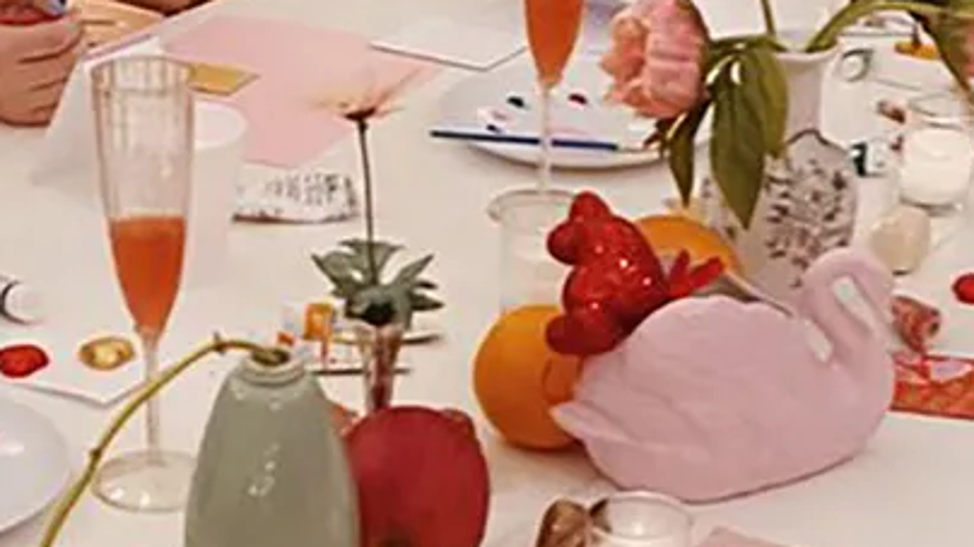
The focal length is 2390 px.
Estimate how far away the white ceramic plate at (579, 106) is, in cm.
193.1
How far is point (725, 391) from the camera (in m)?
1.357
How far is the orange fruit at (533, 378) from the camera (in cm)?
140.4
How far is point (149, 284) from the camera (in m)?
1.375
